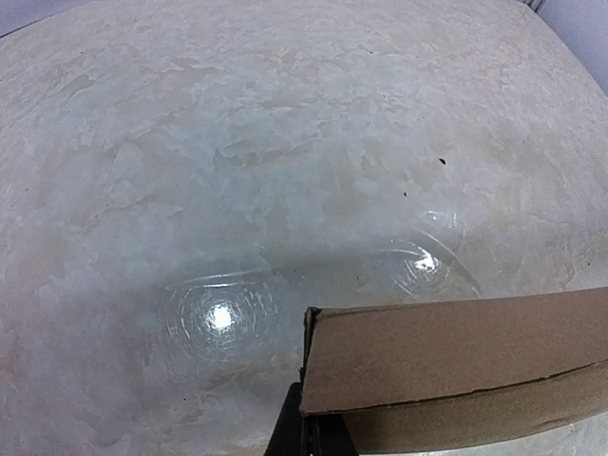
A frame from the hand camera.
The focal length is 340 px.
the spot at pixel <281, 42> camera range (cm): 30
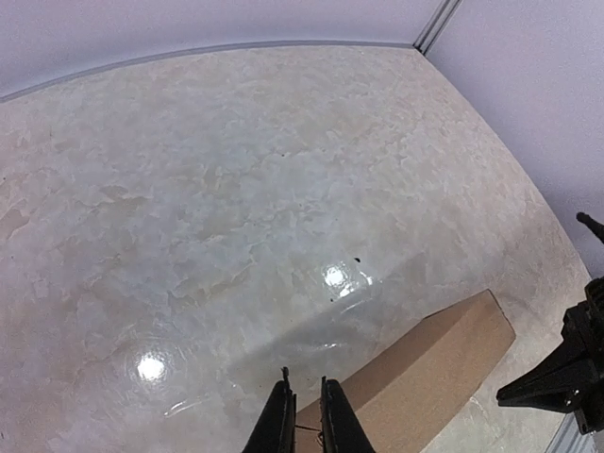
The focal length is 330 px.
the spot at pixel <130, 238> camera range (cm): 27
